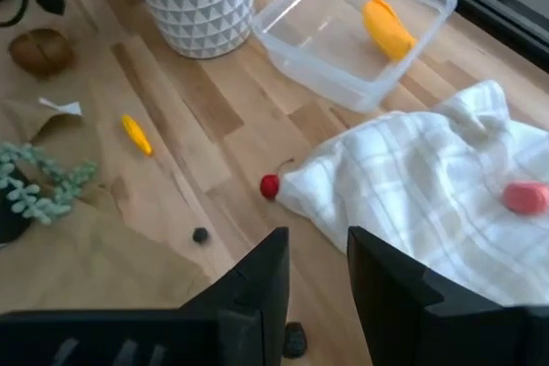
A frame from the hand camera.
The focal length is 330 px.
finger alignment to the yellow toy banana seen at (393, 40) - 106 mm right / 77 mm up.
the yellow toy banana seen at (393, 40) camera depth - 372 mm.
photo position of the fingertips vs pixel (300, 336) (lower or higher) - Higher.
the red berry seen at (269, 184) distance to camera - 318 mm.
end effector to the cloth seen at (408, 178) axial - 188 mm.
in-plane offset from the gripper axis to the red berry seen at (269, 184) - 31 mm left / 57 mm down.
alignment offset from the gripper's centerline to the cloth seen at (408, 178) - 96 mm right / 46 mm down.
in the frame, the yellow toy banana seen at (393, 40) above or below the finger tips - Above.
